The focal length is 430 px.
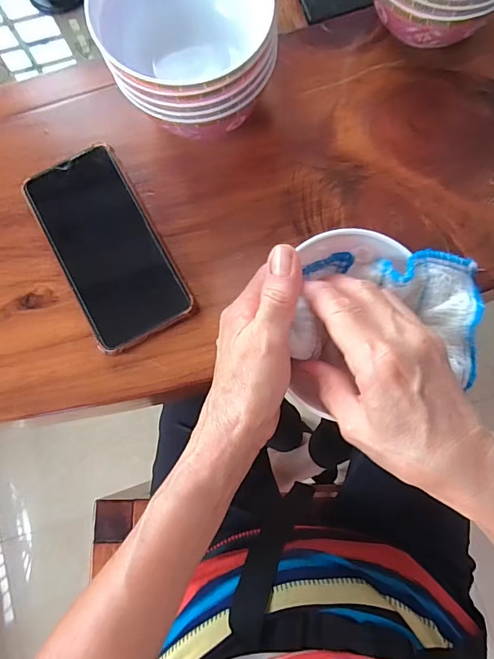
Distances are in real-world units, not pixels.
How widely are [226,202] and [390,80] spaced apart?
165 mm

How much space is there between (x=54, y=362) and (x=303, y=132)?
260mm

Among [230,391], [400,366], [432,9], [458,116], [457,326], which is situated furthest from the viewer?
[458,116]

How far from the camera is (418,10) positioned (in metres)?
0.310

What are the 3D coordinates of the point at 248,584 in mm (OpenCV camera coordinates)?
(2, 217, 351)

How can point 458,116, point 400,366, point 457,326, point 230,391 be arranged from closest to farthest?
point 400,366 < point 230,391 < point 457,326 < point 458,116

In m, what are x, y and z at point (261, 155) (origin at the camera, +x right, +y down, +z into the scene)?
(0.012, -0.136, 0.351)

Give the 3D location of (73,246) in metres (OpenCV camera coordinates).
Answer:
(-0.127, -0.060, 0.334)

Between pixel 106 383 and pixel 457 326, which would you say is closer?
pixel 457 326

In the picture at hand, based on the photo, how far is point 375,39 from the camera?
0.367 meters

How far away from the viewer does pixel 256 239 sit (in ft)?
1.099

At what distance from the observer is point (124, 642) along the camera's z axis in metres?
0.237

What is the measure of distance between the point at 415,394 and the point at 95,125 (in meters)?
0.328

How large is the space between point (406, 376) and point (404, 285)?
7.0 cm

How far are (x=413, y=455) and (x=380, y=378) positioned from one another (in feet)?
0.140

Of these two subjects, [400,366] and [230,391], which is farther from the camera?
[230,391]

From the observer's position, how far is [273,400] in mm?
227

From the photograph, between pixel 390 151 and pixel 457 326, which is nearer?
pixel 457 326

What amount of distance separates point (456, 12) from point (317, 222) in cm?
16.7

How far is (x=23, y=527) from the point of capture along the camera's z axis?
991mm

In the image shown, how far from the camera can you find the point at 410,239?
32.0cm

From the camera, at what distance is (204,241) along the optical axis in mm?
337

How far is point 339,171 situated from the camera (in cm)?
34.2
